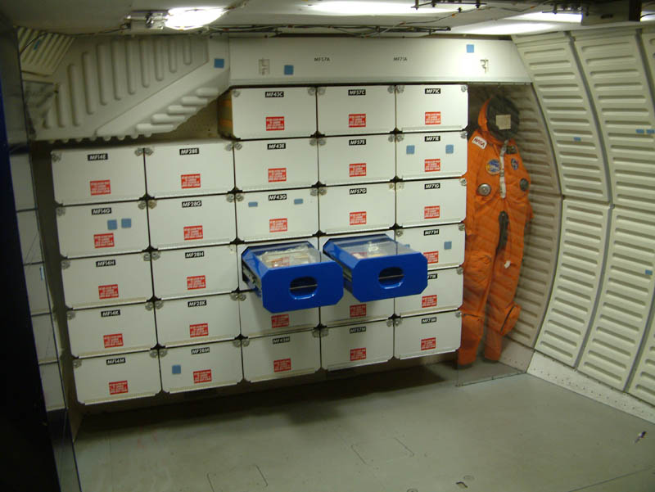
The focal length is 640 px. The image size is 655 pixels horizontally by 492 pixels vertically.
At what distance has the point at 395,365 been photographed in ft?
21.5

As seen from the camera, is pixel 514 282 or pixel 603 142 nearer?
pixel 603 142

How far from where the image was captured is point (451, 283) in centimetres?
590

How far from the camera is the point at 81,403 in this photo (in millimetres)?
5574

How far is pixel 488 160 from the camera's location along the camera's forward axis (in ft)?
20.1

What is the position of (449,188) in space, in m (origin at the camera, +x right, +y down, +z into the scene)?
(1.08, -0.51, 5.69)

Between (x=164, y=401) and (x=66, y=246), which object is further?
(x=164, y=401)

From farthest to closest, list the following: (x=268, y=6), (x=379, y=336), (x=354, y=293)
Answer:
(x=379, y=336)
(x=354, y=293)
(x=268, y=6)

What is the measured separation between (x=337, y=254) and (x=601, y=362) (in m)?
2.60

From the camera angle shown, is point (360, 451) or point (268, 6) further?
point (360, 451)

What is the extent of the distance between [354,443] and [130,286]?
7.16 feet

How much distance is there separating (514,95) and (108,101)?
12.1ft

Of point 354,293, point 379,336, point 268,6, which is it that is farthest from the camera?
point 379,336

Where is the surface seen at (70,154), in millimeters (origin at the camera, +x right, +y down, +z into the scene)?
(-1914, -684, 4777)

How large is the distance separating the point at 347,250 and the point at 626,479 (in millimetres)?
2650

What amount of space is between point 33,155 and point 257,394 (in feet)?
9.39

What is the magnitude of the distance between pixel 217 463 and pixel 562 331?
3432mm

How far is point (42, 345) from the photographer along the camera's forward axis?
2807 millimetres

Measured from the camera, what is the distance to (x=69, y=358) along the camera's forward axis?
5.68 m

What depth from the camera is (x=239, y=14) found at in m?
4.02

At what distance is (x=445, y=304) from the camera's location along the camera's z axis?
593 centimetres

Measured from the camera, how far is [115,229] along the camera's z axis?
4.97 meters

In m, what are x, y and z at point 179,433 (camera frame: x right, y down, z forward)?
(-1.24, 1.58, 5.39)
